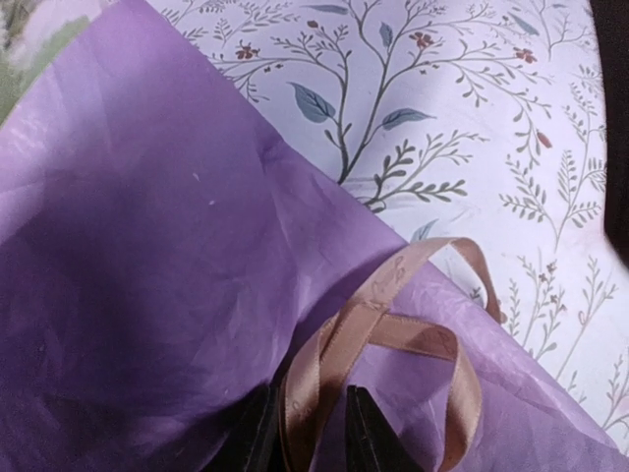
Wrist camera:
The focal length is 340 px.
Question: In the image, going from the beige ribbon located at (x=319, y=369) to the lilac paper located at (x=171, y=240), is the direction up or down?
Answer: Up

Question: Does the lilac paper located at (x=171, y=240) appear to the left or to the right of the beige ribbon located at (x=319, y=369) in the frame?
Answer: Left

